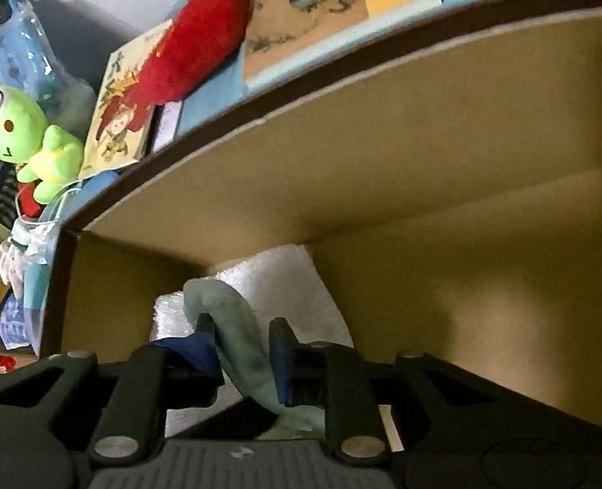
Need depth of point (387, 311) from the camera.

20.7 cm

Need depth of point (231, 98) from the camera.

35.3 cm

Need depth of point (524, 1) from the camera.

9.8 cm

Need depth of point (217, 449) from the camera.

6.1 cm

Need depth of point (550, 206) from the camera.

17.0 cm

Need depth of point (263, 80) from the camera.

31.3 cm

